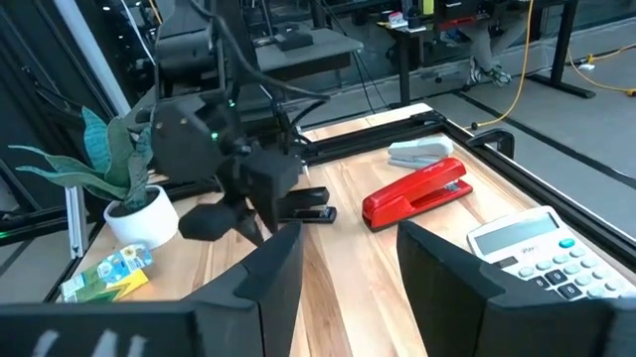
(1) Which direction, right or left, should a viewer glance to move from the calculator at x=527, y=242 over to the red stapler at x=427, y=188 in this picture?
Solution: left
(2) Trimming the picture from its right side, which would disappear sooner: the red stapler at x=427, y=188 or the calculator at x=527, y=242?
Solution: the calculator
